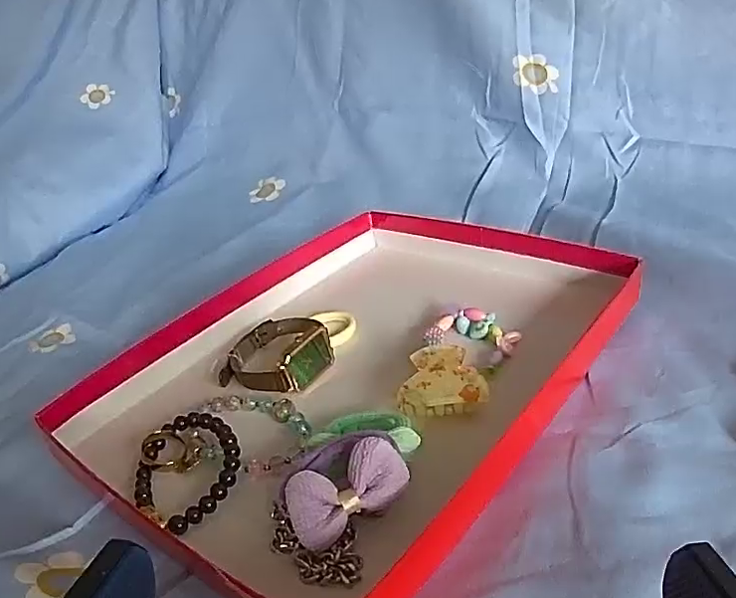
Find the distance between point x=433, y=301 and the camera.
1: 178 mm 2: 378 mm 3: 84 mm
2
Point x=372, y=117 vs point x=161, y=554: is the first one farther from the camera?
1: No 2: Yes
2
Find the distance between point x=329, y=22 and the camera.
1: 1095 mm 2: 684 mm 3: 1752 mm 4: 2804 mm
2
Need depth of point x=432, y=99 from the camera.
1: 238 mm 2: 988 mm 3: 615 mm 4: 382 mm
3
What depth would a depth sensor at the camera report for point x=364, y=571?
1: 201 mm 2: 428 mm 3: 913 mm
1
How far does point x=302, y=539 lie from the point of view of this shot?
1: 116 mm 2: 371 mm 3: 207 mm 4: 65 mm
3
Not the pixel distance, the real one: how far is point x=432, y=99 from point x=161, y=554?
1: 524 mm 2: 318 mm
1
